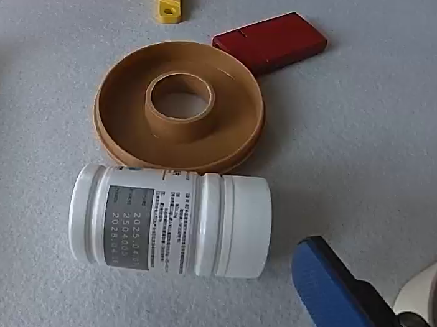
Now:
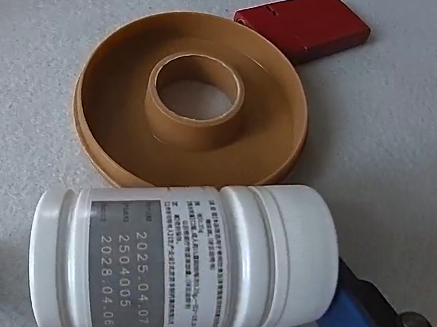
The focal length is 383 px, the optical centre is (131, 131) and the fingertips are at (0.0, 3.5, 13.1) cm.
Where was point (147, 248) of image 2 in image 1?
[140, 224]
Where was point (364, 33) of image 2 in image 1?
[322, 44]
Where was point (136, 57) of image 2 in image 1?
[137, 77]
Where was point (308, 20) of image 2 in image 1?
[272, 38]
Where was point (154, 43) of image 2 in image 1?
[151, 66]
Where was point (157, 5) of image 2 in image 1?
[153, 36]
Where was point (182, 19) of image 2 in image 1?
[171, 47]
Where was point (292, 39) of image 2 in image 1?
[257, 55]
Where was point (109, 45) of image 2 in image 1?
[118, 69]
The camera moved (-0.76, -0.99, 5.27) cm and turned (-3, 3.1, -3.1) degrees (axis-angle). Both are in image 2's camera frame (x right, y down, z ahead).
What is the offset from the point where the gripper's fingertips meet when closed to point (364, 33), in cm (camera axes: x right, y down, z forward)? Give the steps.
Match in image 1: (322, 44)
Lens distortion: too large to triangulate
Depth ≈ 16.2 cm
Right of the camera ≈ 11.7 cm
Down from the camera ≈ -4.9 cm
Offset = (right, down, depth) - fingertips = (11.7, -4.9, 16.2) - (0.0, 3.5, 13.1) = (11.7, -8.4, 3.1) cm
Would the fingertips close on that exact spot? no
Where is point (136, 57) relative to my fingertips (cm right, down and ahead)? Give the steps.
Match in image 1: (137, 77)
Lens distortion: small
Corrected for the turn = (137, 77) rotated by (3, -3.1, 3.1) degrees = (120, 56)
Disparity in x = 120 - 136 = -16 px
Pixels from centre = 120 - 131 = -11 px
Depth = (focal length × move right - pixels from centre × move ahead) / disparity = (383 × (-0.76) - (-11) × 5.27) / (-16) = (-291.08 - (-57.97)) / (-16) = -233.11 / (-16) = 14.6 cm
Right of the camera = (x - centre x) × depth / focal length = (136 - 131) × 14.6 / 383 = 0.2 cm
Down from the camera = (y - centre y) × depth / focal length = (57 - 131) × 14.6 / 383 = -2.8 cm
Offset = (right, down, depth) - fingertips = (0.2, -2.8, 14.6) - (0.0, 3.5, 13.1) = (0.2, -6.3, 1.5) cm
Would the fingertips close on that exact spot? no
